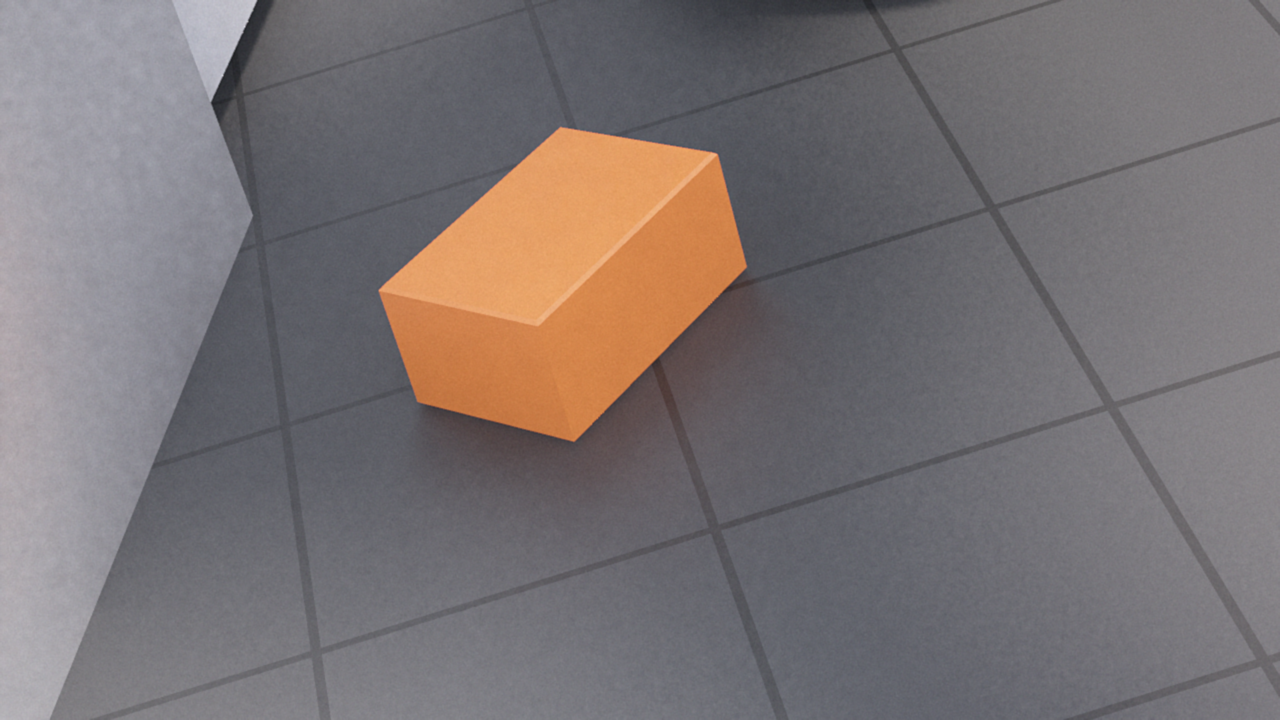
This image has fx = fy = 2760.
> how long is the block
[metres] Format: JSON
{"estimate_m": 0.058}
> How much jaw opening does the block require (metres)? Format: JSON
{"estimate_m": 0.038}
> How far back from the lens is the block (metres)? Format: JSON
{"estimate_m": 0.402}
